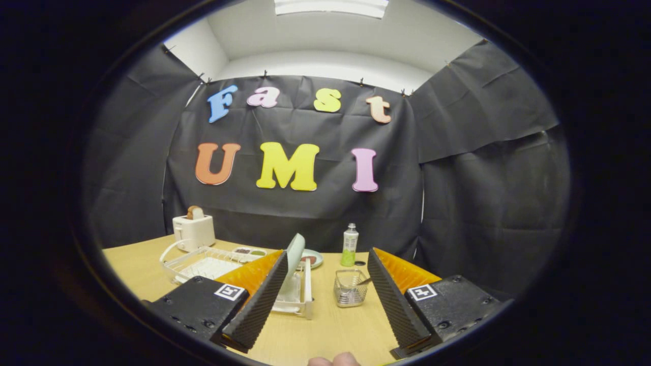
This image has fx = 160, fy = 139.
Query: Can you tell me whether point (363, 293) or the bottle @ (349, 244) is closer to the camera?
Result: Point (363, 293) sits closer.
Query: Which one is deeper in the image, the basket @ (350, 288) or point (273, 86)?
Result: Probably point (273, 86).
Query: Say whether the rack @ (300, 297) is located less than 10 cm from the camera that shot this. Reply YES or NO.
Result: NO
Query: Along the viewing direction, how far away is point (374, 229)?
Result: The depth is 92.5 cm.
